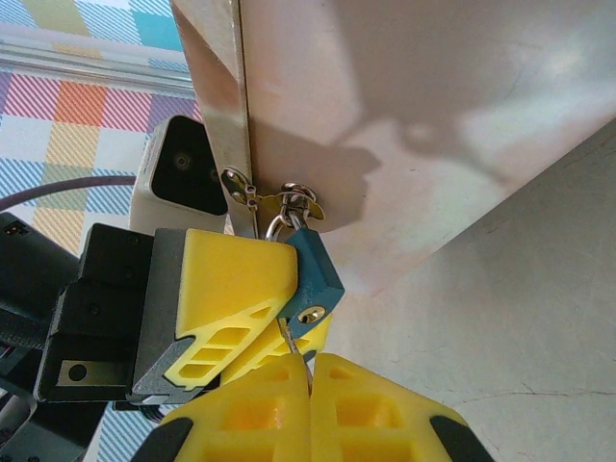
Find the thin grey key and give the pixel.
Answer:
[293,346]

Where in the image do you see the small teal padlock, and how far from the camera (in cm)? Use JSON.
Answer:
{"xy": [313, 274], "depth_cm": 10.6}

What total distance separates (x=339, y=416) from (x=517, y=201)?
16.2 centimetres

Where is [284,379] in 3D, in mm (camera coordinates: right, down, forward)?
(-4, 31, 79)

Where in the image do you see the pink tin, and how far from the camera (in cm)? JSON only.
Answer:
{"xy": [404, 115], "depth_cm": 8.0}

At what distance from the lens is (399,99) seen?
76 millimetres

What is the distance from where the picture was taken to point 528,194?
0.181m

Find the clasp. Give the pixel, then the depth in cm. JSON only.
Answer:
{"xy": [289, 200], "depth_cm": 12.4}

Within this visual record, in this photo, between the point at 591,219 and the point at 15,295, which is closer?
the point at 591,219

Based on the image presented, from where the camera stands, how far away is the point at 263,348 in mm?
123

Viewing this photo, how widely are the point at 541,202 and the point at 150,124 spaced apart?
76.3cm

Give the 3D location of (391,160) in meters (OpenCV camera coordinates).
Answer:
(0.022, -0.018, 0.096)

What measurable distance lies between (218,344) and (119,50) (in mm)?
783

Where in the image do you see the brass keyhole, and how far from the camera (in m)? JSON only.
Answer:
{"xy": [310, 314], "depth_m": 0.112}

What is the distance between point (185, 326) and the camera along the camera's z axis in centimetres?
10.4

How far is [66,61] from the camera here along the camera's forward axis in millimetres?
734

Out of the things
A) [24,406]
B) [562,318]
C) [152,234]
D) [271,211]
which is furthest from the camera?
[24,406]

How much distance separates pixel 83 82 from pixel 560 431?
0.905 m

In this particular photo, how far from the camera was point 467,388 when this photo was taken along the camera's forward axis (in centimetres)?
21.2

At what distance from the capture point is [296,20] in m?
0.064

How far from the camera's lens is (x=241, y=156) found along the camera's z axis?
109mm

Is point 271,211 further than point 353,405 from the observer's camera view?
Yes
